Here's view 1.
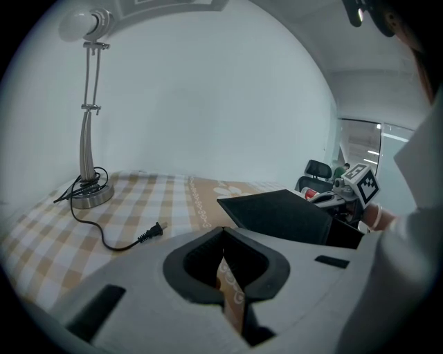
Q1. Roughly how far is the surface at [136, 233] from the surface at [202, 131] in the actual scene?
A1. 43.8 cm

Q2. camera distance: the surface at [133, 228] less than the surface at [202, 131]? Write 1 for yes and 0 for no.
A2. 1

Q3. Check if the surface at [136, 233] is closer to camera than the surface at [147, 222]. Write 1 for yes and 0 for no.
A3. 1

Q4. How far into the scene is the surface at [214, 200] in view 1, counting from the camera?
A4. 34.1 cm

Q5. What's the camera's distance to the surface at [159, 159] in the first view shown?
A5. 41.0 cm

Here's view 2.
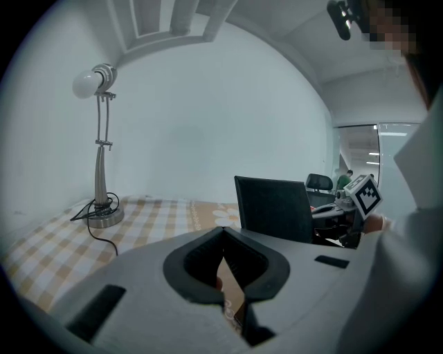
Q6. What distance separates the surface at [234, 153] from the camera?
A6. 58.9 cm

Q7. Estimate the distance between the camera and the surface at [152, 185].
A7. 44.9 cm

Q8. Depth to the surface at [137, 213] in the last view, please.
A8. 31.8 cm

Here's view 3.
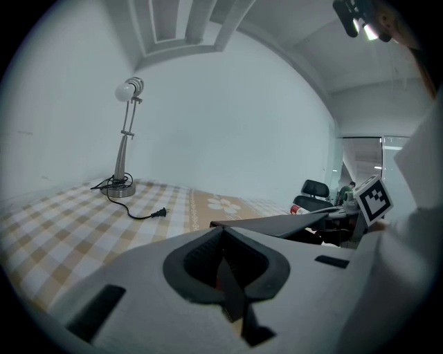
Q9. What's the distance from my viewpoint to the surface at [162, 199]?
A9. 40.7 cm

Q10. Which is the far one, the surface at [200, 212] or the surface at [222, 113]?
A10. The surface at [222, 113]

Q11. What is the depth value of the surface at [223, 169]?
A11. 67.8 cm

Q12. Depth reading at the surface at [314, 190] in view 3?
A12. 98.9 cm

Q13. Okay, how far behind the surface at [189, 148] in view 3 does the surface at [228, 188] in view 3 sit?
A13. 11.6 cm

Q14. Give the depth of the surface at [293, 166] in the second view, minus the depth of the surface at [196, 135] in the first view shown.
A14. 38.0 cm

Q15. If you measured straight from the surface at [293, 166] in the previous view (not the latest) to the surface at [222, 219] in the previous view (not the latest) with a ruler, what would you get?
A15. 80.4 cm

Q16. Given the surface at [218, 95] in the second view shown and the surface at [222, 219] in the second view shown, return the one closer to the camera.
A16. The surface at [222, 219] in the second view shown

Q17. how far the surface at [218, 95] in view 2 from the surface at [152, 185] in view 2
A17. 60.2 cm

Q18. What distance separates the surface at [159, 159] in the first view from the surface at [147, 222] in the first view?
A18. 30.3 cm

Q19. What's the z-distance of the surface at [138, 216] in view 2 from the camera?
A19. 30.5 cm

